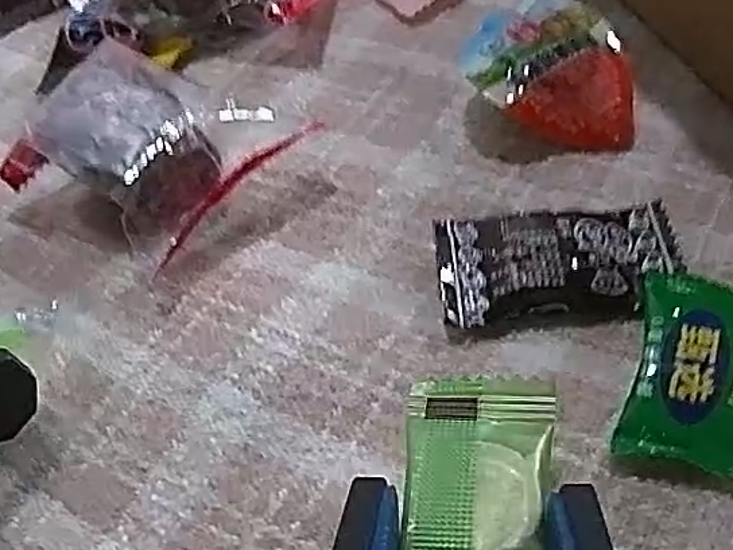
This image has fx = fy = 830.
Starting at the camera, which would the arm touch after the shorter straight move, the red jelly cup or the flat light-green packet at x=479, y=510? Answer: The flat light-green packet.
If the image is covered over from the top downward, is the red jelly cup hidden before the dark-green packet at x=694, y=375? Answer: Yes.
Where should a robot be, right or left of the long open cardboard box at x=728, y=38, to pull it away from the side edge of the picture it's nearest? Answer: Left.
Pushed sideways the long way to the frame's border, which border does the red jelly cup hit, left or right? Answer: Left.
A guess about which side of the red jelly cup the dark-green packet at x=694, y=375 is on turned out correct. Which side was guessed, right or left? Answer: Right.
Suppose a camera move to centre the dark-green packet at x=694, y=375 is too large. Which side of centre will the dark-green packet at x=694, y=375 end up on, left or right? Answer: Left.
